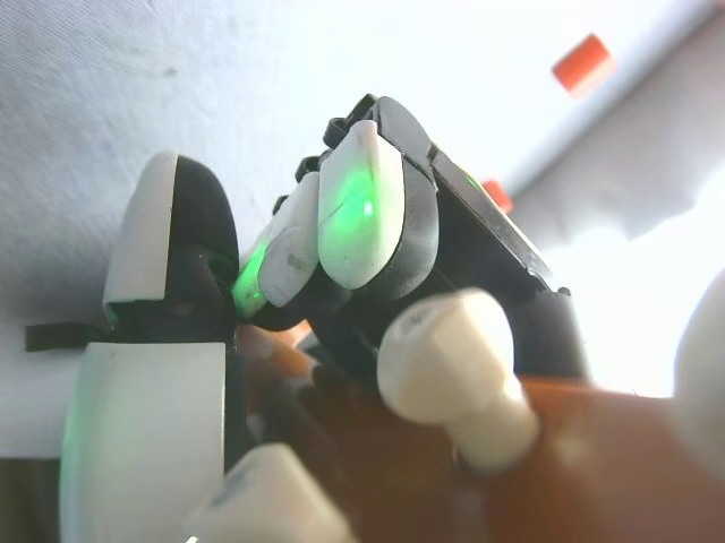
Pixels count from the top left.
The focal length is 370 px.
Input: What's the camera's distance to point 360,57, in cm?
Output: 15.1 cm
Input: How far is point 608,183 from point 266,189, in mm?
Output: 347 mm
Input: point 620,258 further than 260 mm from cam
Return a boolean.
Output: true
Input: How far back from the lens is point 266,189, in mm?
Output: 193 mm
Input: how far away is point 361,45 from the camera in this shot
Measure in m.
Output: 0.146 m
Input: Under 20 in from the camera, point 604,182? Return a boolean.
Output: true
